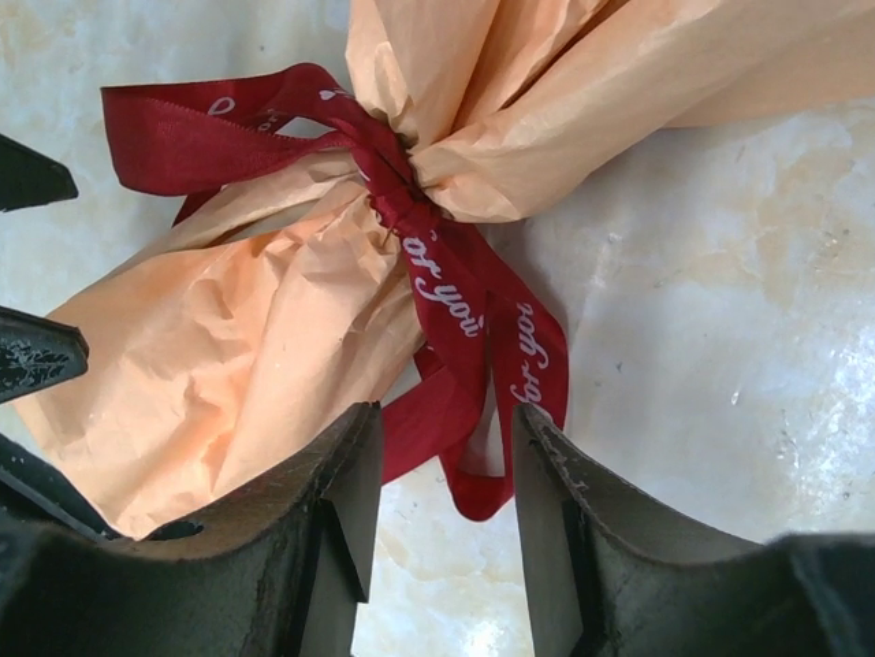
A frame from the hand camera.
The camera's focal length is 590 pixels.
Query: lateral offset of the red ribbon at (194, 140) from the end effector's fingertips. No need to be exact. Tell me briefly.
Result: Probably 66 millimetres to the left.
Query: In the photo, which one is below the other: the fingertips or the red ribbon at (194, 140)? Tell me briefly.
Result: In the photo, the fingertips are below the red ribbon at (194, 140).
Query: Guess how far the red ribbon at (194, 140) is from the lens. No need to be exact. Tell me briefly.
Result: Around 156 millimetres.
